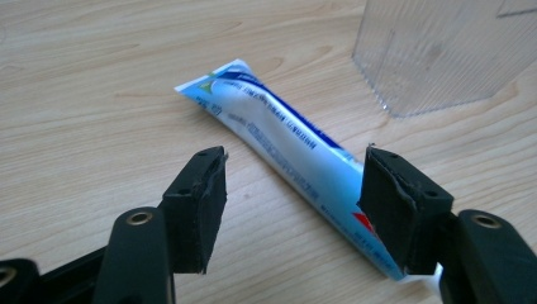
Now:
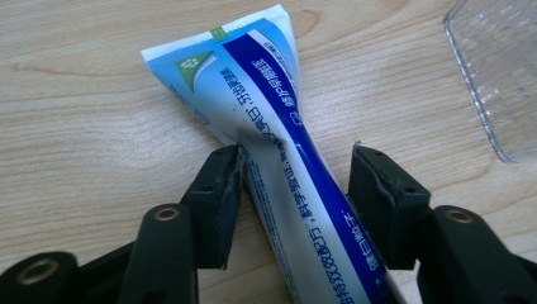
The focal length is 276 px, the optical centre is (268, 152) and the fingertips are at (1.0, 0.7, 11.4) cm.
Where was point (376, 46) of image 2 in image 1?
[316, 70]
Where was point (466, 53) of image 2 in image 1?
[367, 70]
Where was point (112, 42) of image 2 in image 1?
[168, 80]
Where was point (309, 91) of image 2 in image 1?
[281, 94]
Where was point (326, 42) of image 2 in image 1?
[287, 71]
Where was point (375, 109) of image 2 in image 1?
[319, 99]
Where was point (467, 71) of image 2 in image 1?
[368, 78]
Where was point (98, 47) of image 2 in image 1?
[161, 82]
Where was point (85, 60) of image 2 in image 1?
[155, 89]
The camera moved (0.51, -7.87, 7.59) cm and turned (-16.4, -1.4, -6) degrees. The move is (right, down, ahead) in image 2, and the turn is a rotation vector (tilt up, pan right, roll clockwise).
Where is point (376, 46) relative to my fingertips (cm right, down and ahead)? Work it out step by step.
In image 1: (316, 70)
Lens distortion: small
Corrected for the turn = (316, 70) rotated by (16.4, 1.4, 6) degrees = (344, -20)
Shift in y = -20 − 46 = -66 px
Pixels from centre = -20 − 152 = -172 px
Depth = (focal length × move down − pixels from centre × move ahead) / shift = (276 × (-7.87) − (-172) × 7.59) / (-66) = (-2172.12 − (-1305.48)) / (-66) = -866.64 / (-66) = 13.1 cm
Right of the camera = (x − centre x) × depth / focal length = (376 − 268) × 13.1 / 276 = 5.1 cm
Down from the camera = (y − centre y) × depth / focal length = (46 − 152) × 13.1 / 276 = -5.0 cm
Offset = (right, down, depth) − fingertips = (5.1, -5.0, 13.1) − (1.0, 0.7, 11.4) = (4.1, -5.7, 1.7) cm
Between the fingers? no
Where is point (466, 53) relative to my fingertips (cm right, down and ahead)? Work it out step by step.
In image 1: (367, 70)
Lens distortion: small
Corrected for the turn = (367, 70) rotated by (16.4, 1.4, 6) degrees = (403, -14)
Shift in y = -14 − 53 = -67 px
Pixels from centre = -14 − 152 = -166 px
Depth = (focal length × move down − pixels from centre × move ahead) / shift = (276 × (-7.87) − (-166) × 7.59) / (-67) = (-2172.12 − (-1259.94)) / (-67) = -912.18 / (-67) = 13.6 cm
Right of the camera = (x − centre x) × depth / focal length = (466 − 268) × 13.6 / 276 = 9.8 cm
Down from the camera = (y − centre y) × depth / focal length = (53 − 152) × 13.6 / 276 = -4.9 cm
Offset = (right, down, depth) − fingertips = (9.8, -4.9, 13.6) − (1.0, 0.7, 11.4) = (8.8, -5.6, 2.2) cm
Between the fingers? no
